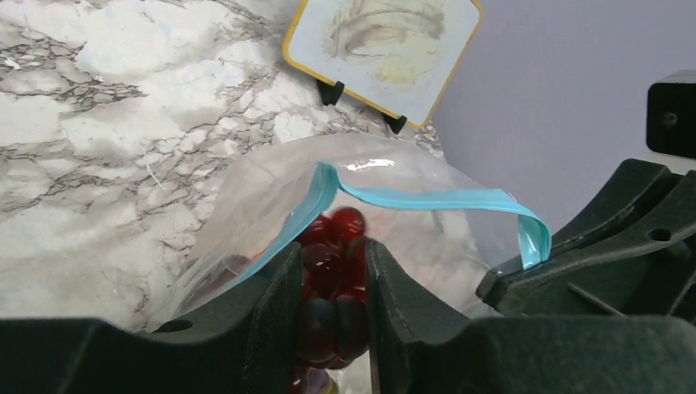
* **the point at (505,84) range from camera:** 28.7 in
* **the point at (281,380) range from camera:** 3.9 in
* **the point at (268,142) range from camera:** 17.6 in
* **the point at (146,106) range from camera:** 13.9 in
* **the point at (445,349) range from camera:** 1.5 in
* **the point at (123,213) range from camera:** 12.3 in
